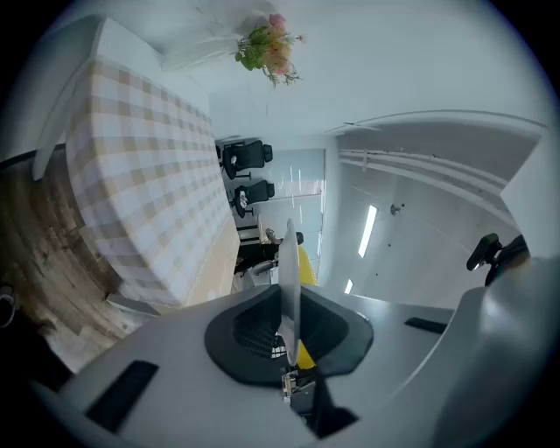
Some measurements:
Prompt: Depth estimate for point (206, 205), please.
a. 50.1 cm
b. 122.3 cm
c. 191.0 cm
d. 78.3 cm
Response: a

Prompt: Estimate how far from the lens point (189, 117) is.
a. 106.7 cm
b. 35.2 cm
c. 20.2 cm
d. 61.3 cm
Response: b

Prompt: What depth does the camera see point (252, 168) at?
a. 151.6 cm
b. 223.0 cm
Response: b

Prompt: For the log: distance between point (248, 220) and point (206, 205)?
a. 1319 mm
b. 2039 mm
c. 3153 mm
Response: b

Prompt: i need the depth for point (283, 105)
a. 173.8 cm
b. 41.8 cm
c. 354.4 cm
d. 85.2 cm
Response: d

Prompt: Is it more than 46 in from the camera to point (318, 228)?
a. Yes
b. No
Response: a

